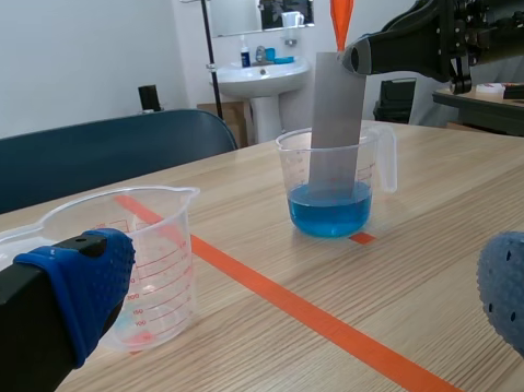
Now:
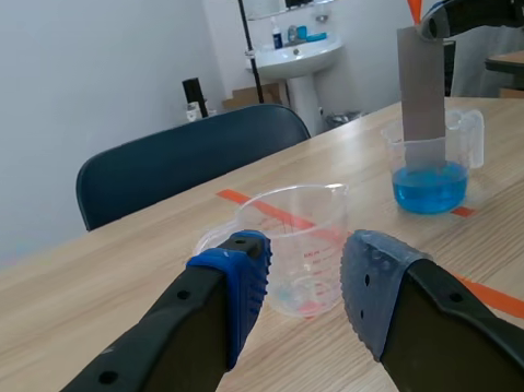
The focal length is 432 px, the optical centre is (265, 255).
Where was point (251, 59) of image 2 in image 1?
[212, 72]
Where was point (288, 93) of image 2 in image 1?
[251, 112]
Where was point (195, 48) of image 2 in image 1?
[160, 57]
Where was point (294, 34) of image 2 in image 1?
[262, 54]
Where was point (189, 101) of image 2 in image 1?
[144, 108]
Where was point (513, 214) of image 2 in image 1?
[415, 245]
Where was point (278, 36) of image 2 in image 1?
[246, 55]
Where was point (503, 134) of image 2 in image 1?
[430, 162]
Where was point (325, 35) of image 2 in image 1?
[292, 59]
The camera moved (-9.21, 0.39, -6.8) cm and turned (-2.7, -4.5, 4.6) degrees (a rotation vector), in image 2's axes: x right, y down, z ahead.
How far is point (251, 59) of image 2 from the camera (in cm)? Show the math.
Same point in image 1: (212, 72)
Lens distortion: small
Corrected for the turn = (212, 72) rotated by (2.7, 4.5, -4.6) degrees = (230, 53)
Disparity in x = 230 - 251 = -21 px
Pixels from centre = 230 - 265 = -35 px
Depth = (focal length * move right - pixels from centre * move ahead) / disparity = (432 * (-9.21) - (-35) * (-6.8)) / (-21) = (-3978.72 - 238) / (-21) = -4216.72 / (-21) = 200.8 cm
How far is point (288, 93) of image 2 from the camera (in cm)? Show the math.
Same point in image 1: (251, 112)
Lens distortion: small
Corrected for the turn = (251, 112) rotated by (2.7, 4.5, -4.6) degrees = (273, 89)
Disparity in x = 273 - 288 = -15 px
Pixels from centre = 273 - 265 = 8 px
Depth = (focal length * move right - pixels from centre * move ahead) / disparity = (432 * (-9.21) - 8 * (-6.8)) / (-15) = (-3978.72 - (-54.4)) / (-15) = -3924.32 / (-15) = 261.6 cm
